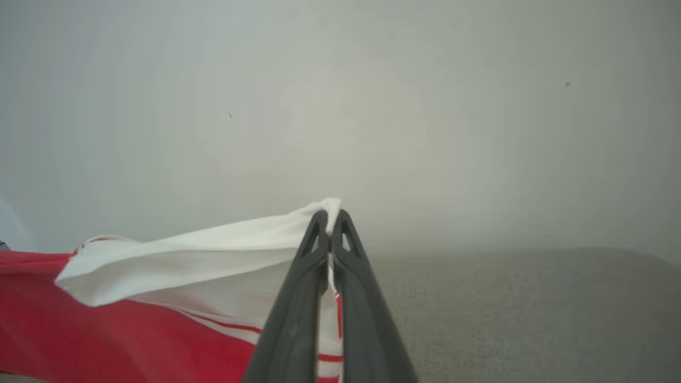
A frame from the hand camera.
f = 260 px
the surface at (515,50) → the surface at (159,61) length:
50.3 centimeters
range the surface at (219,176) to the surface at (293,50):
23.9 centimeters
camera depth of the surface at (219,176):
44.7 centimeters
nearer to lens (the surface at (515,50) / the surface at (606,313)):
The surface at (606,313)
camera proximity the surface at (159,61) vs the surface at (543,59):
The surface at (543,59)
